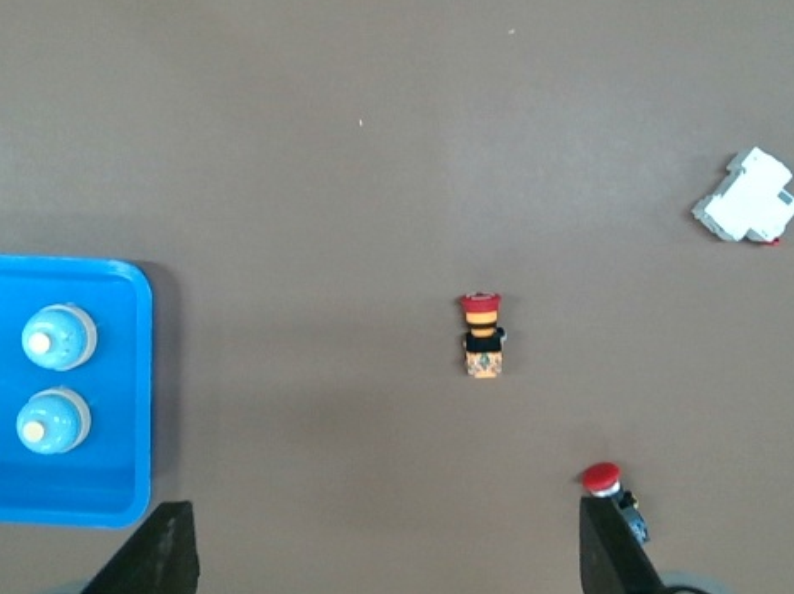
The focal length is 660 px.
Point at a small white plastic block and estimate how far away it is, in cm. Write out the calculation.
Pixel: (752, 206)
Opposite edges: (723, 238), (783, 165)
Size in the image = √((783 − 723)² + (238 − 165)²) = 94 px
Real size ≈ 8.4 cm
Distance from the camera = focal length × real size ÷ size in the image = 660 × 8.4 ÷ 94 = 59.0 cm
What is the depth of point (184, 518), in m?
0.14
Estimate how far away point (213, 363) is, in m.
0.65
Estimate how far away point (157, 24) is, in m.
0.63
